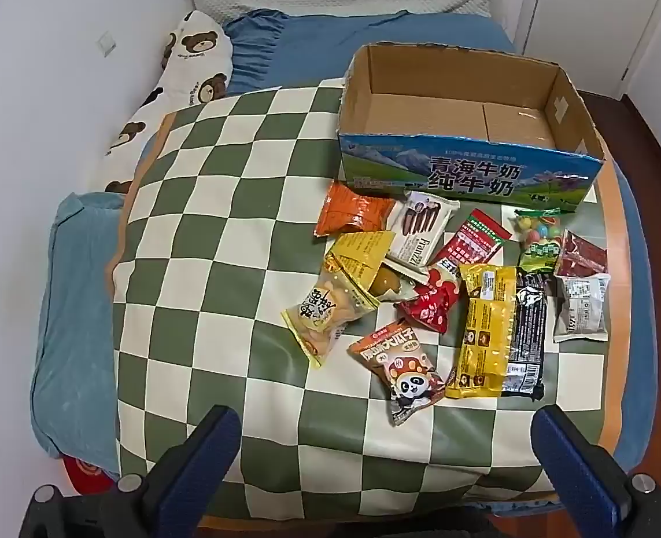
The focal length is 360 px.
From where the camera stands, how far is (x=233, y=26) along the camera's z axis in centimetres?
131.2

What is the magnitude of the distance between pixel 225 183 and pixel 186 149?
13.9 cm

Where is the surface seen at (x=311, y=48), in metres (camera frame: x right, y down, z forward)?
(-0.101, -0.838, 1.185)

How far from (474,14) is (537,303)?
1.642 metres

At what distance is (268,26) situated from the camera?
4.231 ft

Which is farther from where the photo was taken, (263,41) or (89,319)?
(263,41)

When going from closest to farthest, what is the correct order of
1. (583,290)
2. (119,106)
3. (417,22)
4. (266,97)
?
(583,290) < (266,97) < (119,106) < (417,22)

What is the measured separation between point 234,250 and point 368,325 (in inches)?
8.06

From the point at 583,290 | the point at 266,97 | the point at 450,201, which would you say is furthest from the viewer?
the point at 266,97

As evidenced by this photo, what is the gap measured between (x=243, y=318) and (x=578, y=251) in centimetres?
43.1

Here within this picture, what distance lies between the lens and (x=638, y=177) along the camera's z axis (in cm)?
137.2

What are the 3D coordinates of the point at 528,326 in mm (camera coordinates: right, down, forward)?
(219, 62, 351)

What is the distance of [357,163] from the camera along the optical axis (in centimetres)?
41.7

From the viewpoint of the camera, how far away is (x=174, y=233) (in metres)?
0.495

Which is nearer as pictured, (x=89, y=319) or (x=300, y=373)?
(x=300, y=373)

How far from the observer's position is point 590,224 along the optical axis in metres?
0.394

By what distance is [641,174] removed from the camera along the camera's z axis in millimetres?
1381

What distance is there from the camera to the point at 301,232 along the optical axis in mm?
474

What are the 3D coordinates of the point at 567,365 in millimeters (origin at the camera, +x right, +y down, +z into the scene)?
(282, 112, 350)

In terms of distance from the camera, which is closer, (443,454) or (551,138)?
(443,454)

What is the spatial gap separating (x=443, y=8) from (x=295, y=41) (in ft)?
2.335

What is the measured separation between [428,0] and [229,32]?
35.13 inches

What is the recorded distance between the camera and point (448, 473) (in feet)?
1.173
